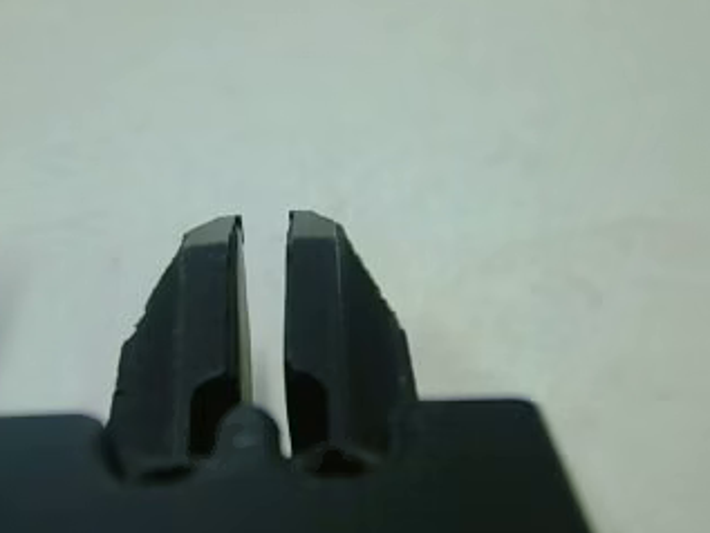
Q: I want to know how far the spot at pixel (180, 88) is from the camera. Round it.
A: ~20 centimeters
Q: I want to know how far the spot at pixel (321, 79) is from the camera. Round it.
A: ~19 centimeters
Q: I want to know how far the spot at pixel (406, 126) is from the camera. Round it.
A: ~17 centimeters
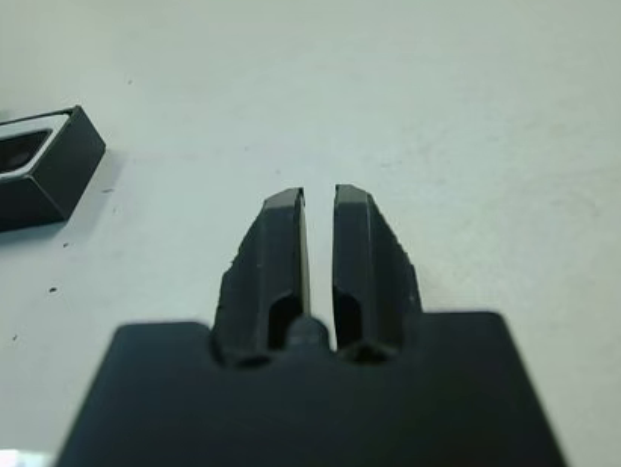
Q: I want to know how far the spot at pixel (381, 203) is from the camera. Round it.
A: ~14 centimeters
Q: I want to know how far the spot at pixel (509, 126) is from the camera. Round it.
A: ~15 centimeters
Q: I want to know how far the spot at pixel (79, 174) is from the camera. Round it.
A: ~18 centimeters
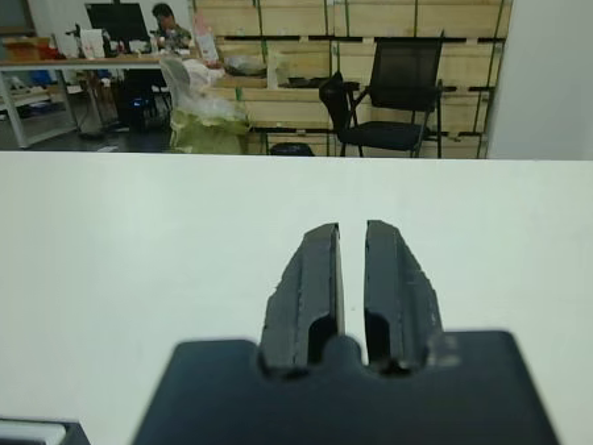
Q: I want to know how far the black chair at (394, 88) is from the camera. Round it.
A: ~257 centimeters
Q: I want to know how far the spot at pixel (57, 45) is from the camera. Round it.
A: ~373 centimeters
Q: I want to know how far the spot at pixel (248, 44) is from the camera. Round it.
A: ~337 centimeters
